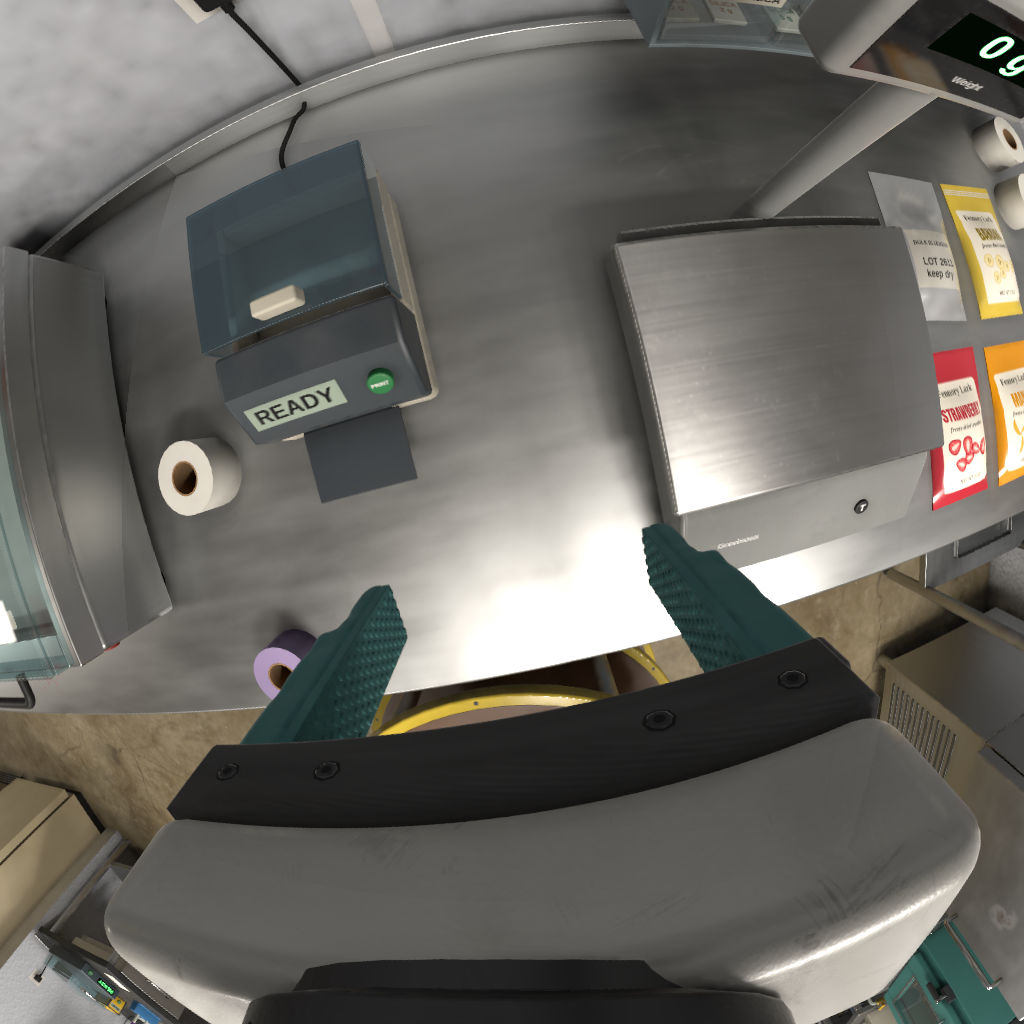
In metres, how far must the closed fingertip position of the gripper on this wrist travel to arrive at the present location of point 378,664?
0.06

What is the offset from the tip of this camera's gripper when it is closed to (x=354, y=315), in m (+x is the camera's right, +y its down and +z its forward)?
(-0.124, -0.179, 0.164)

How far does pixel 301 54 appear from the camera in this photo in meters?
0.33

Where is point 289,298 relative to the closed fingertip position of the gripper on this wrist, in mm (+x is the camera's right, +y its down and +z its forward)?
(-164, -183, 129)

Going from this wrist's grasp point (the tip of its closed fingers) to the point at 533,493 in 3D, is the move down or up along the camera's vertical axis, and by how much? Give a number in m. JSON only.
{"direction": "up", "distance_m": 0.046}

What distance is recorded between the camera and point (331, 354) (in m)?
0.35

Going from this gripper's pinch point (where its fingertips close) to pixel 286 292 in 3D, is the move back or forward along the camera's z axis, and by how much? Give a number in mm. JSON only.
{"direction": "forward", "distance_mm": 128}

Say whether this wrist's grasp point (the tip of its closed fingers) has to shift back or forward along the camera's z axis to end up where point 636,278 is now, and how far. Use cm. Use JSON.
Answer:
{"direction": "forward", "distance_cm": 17.2}

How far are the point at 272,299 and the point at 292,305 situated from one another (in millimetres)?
16

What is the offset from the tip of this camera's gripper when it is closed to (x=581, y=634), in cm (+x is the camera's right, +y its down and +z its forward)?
(7.2, 10.5, 34.0)

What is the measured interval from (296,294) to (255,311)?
35 mm

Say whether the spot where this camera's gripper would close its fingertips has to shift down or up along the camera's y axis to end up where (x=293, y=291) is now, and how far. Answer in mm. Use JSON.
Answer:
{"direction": "up", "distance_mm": 188}

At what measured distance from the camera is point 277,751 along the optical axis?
0.07m

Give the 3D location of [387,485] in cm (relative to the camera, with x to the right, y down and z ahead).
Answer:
(-11.5, -2.5, 45.0)

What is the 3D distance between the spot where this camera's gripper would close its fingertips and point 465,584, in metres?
0.34

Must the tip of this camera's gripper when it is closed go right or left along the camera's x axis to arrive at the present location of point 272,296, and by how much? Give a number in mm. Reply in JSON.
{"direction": "left", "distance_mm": 179}

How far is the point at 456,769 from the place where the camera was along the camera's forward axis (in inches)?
2.46

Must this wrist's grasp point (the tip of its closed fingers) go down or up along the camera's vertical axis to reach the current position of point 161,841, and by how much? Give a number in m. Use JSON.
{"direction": "down", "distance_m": 0.021}

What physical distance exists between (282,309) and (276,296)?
0.042 feet

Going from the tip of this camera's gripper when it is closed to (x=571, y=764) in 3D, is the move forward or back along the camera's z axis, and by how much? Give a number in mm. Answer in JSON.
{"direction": "back", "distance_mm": 125}
